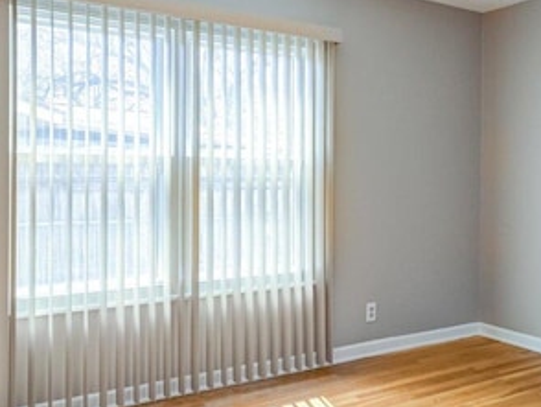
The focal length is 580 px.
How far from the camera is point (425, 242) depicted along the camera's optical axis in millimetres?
4499

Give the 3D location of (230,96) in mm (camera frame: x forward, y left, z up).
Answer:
(3594, 232, 668)

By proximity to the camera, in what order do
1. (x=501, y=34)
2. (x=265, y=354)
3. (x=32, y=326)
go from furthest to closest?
(x=501, y=34) → (x=265, y=354) → (x=32, y=326)

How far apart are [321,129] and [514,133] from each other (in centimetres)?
171

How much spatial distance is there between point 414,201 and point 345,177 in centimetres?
69

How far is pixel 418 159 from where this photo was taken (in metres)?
4.43

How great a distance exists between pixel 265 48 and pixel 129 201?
129 centimetres

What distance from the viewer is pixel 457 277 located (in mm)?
4681

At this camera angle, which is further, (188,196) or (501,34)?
(501,34)

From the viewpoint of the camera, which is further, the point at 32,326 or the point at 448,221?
the point at 448,221

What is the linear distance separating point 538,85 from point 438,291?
1.80 metres

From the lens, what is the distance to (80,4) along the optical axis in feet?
10.4

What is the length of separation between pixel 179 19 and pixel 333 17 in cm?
116

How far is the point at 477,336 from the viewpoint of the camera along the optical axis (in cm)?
474

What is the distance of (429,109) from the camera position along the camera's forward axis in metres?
4.46

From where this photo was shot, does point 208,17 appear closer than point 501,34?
Yes

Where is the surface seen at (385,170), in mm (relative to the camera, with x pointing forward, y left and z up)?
(4281, -878, 255)

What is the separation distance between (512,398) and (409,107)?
217 centimetres

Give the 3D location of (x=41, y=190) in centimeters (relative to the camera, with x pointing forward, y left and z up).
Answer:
(311, 117, 7)

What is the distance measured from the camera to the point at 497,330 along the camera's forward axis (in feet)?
15.3

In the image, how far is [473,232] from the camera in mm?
4765

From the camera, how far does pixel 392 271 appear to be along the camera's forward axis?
436cm

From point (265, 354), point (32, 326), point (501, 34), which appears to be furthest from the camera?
point (501, 34)
